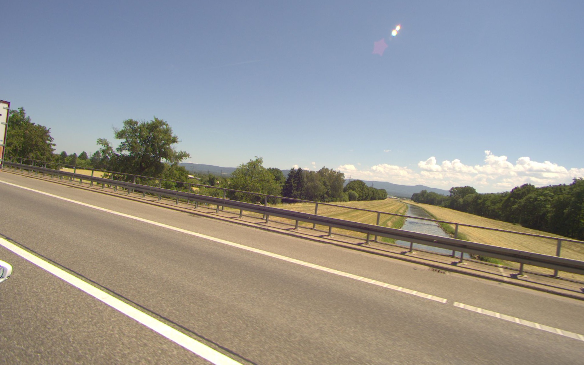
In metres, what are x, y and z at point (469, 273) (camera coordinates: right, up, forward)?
(4.36, -1.98, 7.42)

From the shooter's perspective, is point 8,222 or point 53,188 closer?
point 8,222

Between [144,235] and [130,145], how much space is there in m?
61.7

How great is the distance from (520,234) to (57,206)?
1445cm

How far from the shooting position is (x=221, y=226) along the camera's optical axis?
10.2 m

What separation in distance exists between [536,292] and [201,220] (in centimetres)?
996

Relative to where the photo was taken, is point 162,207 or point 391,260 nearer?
point 391,260

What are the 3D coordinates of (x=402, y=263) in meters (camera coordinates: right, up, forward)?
(2.88, -1.85, 7.94)

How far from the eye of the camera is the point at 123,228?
781 centimetres

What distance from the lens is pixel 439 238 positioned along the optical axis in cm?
827

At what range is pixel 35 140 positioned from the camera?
40514 millimetres

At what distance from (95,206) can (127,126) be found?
56.3 meters

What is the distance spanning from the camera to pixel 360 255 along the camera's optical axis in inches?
328

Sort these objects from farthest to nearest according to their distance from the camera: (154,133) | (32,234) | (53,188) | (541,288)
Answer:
1. (154,133)
2. (53,188)
3. (541,288)
4. (32,234)

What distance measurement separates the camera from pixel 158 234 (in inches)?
304

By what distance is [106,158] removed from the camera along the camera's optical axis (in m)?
59.4

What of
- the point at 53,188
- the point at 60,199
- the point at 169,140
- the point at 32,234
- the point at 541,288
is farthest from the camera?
the point at 169,140

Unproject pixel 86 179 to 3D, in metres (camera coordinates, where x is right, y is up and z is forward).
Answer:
(-12.44, 0.63, 18.06)

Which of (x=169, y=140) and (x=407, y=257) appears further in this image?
(x=169, y=140)

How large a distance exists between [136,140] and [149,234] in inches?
2465

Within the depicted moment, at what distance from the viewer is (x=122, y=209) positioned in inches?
456

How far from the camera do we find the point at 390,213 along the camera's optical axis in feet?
33.5

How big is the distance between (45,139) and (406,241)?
52.2 m
